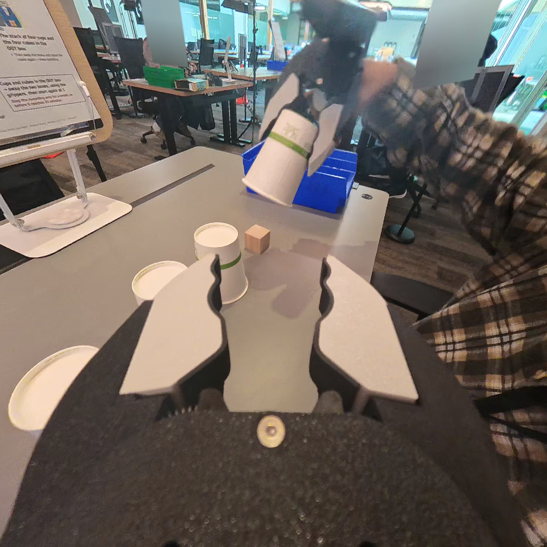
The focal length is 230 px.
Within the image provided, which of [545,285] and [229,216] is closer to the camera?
[545,285]

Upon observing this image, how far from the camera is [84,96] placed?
0.44 m

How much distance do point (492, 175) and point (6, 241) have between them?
841mm

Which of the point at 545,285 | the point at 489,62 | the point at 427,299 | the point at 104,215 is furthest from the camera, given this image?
the point at 489,62

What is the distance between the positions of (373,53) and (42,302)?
6.40m

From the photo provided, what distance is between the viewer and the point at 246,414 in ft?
0.17

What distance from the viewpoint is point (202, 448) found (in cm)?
4.6

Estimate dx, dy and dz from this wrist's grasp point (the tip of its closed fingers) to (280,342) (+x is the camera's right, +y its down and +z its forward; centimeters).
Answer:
(1.1, 11.1, 19.7)

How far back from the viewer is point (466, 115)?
317mm

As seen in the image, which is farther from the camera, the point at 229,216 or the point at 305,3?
the point at 229,216

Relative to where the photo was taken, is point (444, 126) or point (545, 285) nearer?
point (545, 285)

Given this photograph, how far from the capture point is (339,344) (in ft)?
0.24

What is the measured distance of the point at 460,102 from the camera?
313 millimetres

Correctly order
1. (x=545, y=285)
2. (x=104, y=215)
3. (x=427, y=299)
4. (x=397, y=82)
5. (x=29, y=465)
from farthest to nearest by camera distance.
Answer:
1. (x=104, y=215)
2. (x=427, y=299)
3. (x=397, y=82)
4. (x=545, y=285)
5. (x=29, y=465)

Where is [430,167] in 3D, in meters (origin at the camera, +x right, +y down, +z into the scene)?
(0.251, -0.169, 0.368)

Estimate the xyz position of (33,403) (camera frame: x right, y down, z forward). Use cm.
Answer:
(-17.7, 9.6, 16.9)

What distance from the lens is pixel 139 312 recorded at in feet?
0.28

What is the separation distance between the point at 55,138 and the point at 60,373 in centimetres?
45.6

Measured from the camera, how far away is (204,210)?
587 mm

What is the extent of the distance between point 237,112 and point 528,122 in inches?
192.80

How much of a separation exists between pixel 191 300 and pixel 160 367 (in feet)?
0.10

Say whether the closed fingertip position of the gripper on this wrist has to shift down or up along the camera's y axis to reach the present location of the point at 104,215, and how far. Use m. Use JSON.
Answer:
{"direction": "up", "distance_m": 0.125}

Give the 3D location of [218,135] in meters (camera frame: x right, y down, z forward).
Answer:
(-0.823, -2.058, 3.428)

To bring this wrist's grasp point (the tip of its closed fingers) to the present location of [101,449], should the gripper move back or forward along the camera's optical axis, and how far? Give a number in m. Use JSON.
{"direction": "back", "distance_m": 0.094}

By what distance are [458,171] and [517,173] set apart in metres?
0.07

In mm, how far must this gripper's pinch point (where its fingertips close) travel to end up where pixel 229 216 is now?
466

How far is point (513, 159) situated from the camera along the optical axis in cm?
31.4
